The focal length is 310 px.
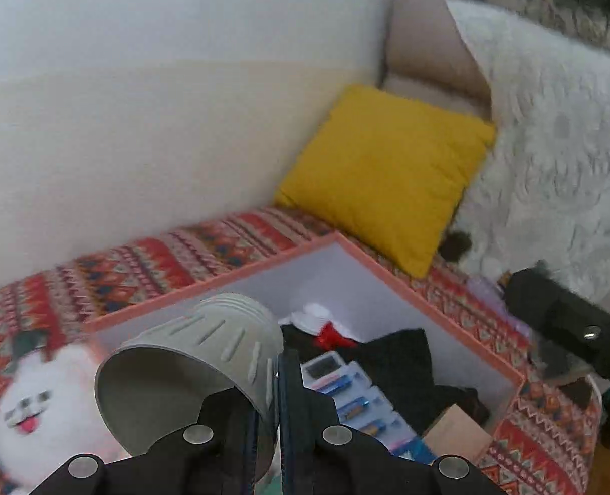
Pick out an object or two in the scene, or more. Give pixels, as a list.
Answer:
- white plush bear [37,414]
- orange box [378,269]
- grey cup [192,369]

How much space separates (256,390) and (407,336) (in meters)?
0.358

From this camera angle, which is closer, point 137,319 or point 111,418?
point 111,418

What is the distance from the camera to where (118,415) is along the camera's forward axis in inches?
3.84

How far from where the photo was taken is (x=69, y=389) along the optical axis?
21.2 cm

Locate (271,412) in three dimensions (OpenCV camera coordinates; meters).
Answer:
(-0.009, 0.051, 0.092)

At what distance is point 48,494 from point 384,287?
1.439 feet

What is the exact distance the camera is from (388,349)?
396 millimetres

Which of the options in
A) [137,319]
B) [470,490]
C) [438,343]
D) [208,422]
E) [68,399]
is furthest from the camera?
[438,343]

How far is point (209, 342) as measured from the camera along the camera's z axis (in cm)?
9.7

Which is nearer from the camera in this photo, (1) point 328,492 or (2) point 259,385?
(1) point 328,492

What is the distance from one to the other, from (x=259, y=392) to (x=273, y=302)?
1.178 ft

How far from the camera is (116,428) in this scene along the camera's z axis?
3.72 inches

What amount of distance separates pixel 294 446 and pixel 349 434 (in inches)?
0.55

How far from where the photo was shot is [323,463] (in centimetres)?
6.6

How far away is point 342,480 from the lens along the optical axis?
61 millimetres

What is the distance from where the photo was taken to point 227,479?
0.060 meters

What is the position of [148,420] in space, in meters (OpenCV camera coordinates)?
(-0.062, 0.071, 0.108)
